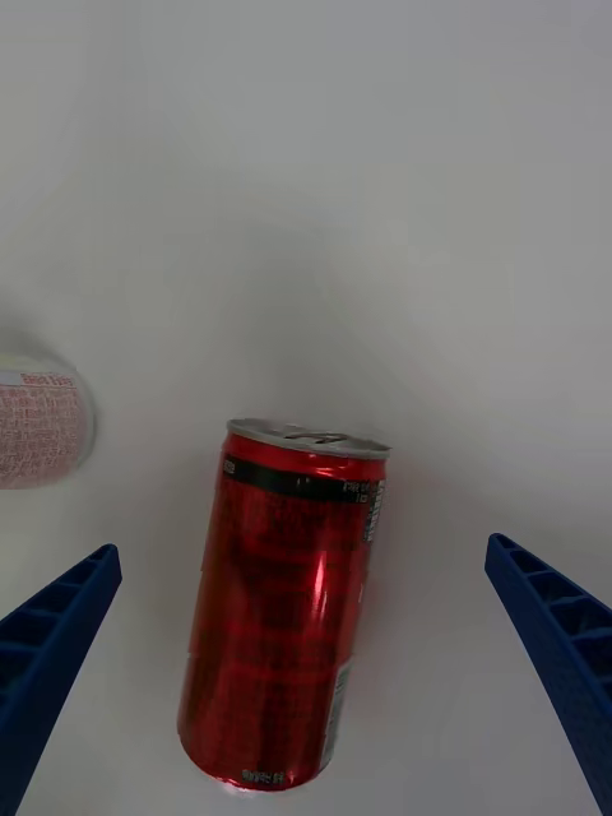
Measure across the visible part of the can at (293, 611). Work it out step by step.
Real size ≈ 4.9 cm
Edge pixels: (198, 593), (357, 624)
Size in the image = √((357 - 198)² + (624 - 593)²) = 162 px
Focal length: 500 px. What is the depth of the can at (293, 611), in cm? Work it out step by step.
Distance = focal length · real size / size in the image = 500 · 4.9 / 162 = 15.1 cm
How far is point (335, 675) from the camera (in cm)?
14.7
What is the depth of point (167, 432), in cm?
19.9
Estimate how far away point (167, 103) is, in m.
0.20
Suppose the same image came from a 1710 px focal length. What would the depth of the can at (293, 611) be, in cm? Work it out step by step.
Distance = focal length · real size / size in the image = 1710 · 4.9 / 162 = 51.7 cm
